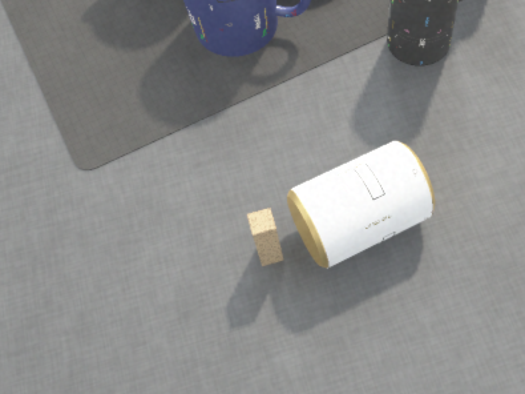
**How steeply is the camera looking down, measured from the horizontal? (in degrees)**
60°

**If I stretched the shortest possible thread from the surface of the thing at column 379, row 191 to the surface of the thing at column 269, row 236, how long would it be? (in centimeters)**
1.9 cm

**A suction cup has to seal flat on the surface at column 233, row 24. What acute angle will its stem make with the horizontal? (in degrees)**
2°

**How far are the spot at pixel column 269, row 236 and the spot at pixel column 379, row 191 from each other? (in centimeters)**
9.8 cm

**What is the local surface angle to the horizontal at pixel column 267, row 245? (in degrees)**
90°

